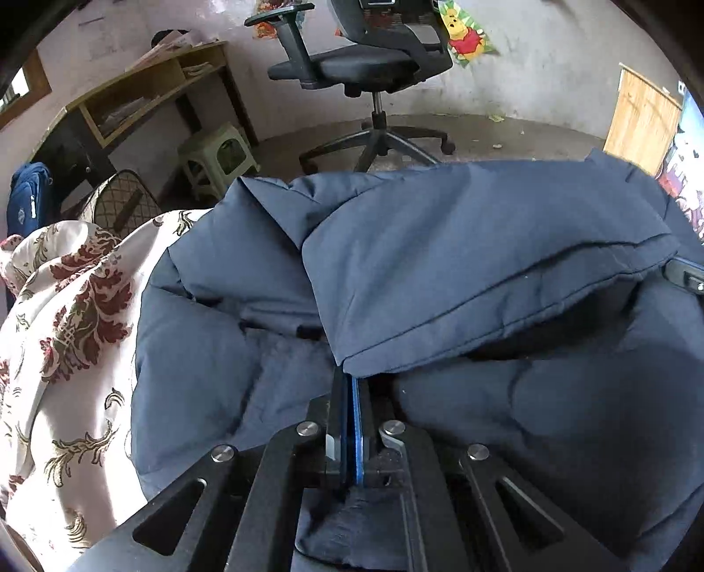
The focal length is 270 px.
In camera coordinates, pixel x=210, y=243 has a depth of 152 mm.
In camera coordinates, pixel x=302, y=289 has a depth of 142 mm.
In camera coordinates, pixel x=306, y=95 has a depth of 1176 mm.
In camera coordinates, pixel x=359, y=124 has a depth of 1285 mm.
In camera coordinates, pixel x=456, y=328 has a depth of 87 mm.
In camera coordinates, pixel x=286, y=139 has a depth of 1326 mm.
